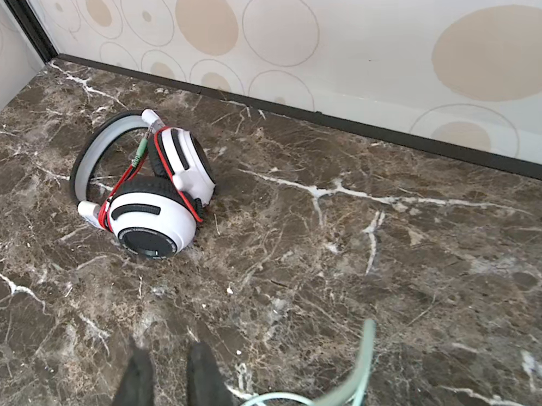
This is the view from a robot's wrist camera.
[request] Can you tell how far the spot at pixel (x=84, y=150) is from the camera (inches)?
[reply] 18.9 inches
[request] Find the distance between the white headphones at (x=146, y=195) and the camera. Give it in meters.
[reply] 0.358 meters
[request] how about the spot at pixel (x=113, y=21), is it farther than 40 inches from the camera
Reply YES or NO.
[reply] NO
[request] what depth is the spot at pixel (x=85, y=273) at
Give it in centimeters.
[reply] 42.6 centimeters
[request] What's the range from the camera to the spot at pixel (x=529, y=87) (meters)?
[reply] 0.430 meters
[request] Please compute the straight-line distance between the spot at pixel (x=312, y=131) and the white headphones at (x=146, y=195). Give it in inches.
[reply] 9.7 inches
